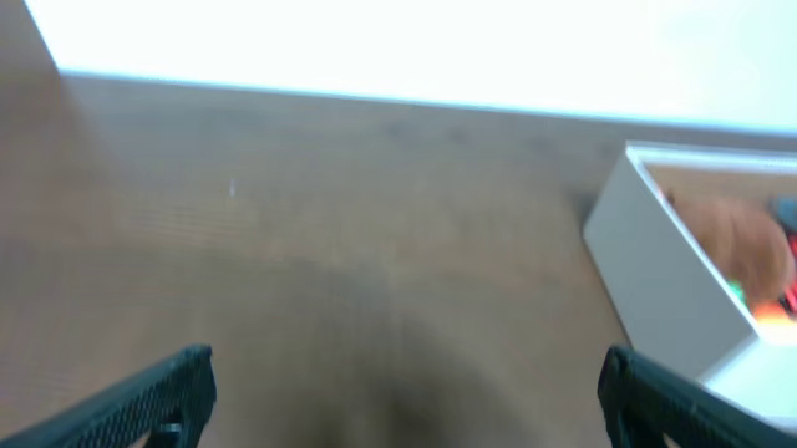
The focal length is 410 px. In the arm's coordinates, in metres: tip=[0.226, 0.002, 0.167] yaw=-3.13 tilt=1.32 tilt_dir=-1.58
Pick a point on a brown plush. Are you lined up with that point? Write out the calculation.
Brown plush: at (737, 232)
Going straight down, the gripper lands: below the image
Error right in the image ≈ 0.253 m
Error up in the image ≈ 0.167 m
Image right, in the arm's axes = (cos(yaw), sin(yaw)) = (cos(-3.13), sin(-3.13)) = (-1.000, -0.012)
Image up, in the arm's axes = (-sin(yaw), cos(yaw)) = (0.012, -1.000)
Move = error right × image right + error up × image up = 0.253 × (-1.000, -0.012) + 0.167 × (0.012, -1.000) = (-0.251, -0.170) m
New position = tip + move = (0.226, 0.002) + (-0.251, -0.170) = (-0.025, -0.168) m
Distance to move = √((-0.251)² + (-0.170)²) = 0.303 m
Lined up (within 0.02 m)? 0.303 ≥ 0.02, so no
